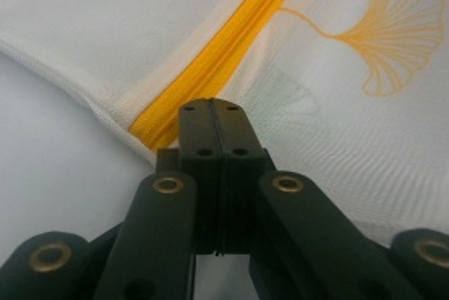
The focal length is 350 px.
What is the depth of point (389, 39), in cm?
13.3
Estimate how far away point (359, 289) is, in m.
0.050
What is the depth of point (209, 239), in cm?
8.3
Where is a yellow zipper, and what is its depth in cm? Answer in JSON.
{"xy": [200, 81], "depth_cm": 11.8}
